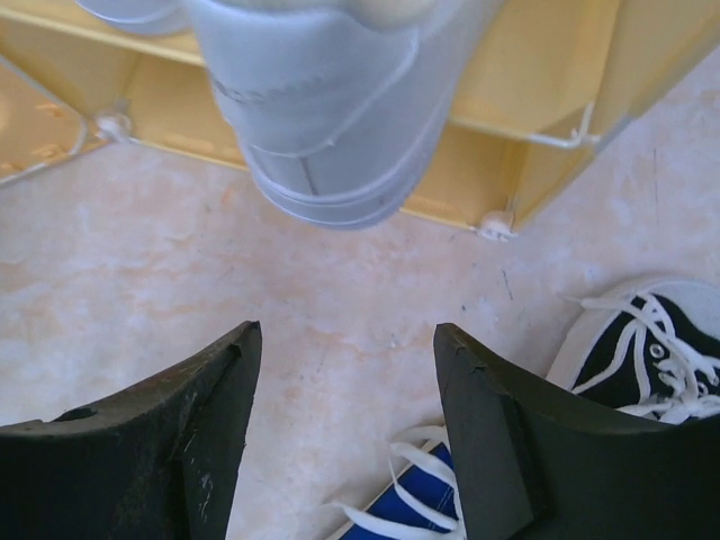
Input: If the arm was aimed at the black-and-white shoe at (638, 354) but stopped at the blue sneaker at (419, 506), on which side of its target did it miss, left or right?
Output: Left
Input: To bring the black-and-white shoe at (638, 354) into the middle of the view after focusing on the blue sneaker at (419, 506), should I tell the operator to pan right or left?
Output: Right
